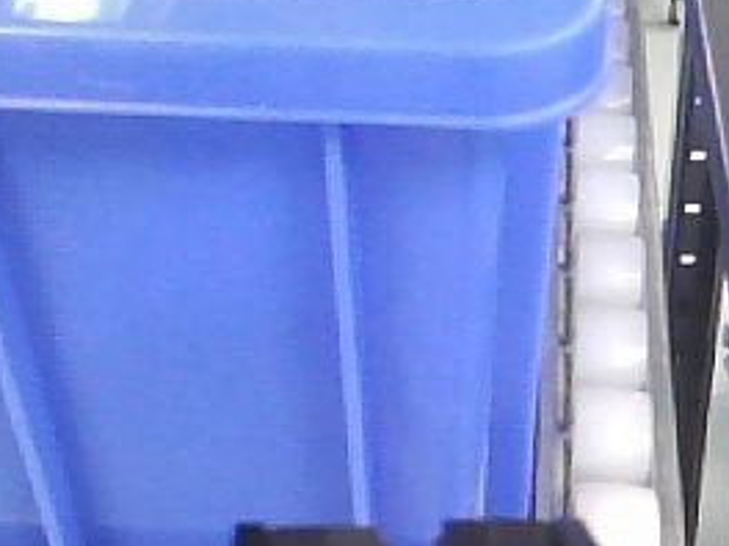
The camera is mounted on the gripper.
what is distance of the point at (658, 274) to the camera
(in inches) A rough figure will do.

17 in

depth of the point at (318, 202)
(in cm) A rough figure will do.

24 cm

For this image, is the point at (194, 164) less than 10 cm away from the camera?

No

